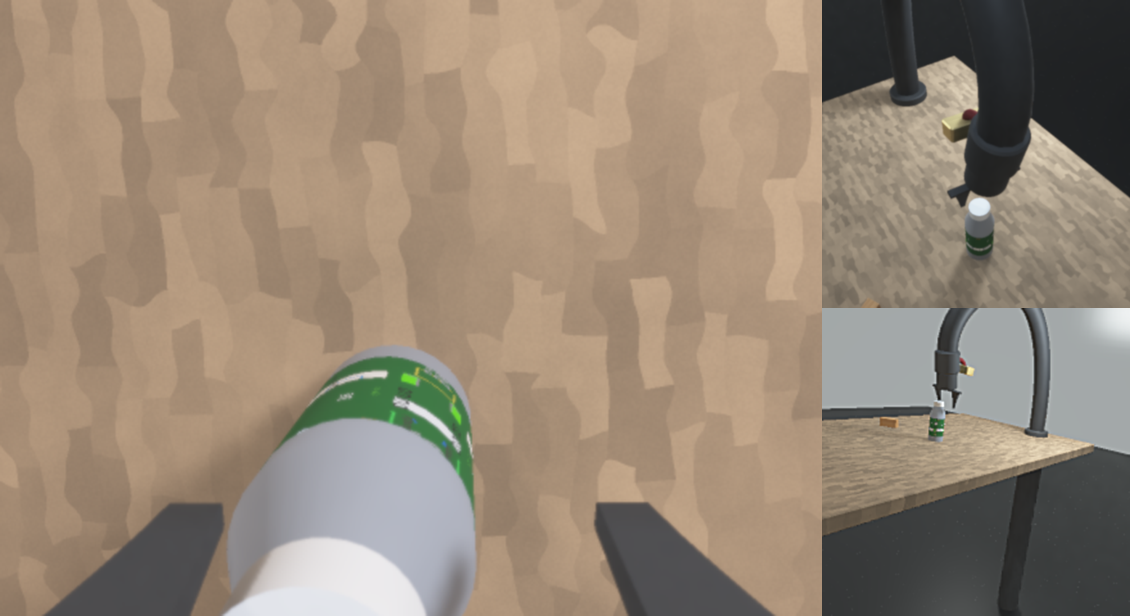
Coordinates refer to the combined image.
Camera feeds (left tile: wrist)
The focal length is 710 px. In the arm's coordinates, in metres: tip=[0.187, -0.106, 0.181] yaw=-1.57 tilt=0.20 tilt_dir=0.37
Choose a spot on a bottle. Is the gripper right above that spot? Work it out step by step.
Bottle: pixel (354, 530)
Where the gripper would land: (436, 353)
Error right in the picture: about -0.009 m
Error up in the picture: about -0.006 m
Picture right, in the arm's axes = (cos(yaw), sin(yaw)) = (cos(-1.57), sin(-1.57)) = (0.001, -1.000)
Picture up, in the arm's axes = (-sin(yaw), cos(yaw)) = (1.000, 0.001)
Move = error right * picture right + error up * picture up = -0.009 * (0.001, -1.000) + (-0.006) * (1.000, 0.001) = (-0.006, 0.009) m
New position = tip + move = (0.187, -0.106) + (-0.006, 0.009) = (0.181, -0.097) m
Distance to move = sqrt((-0.006)^2 + 0.009^2) = 0.011 m
Lined up (within 0.02 m)? 0.011 < 0.02, so yes
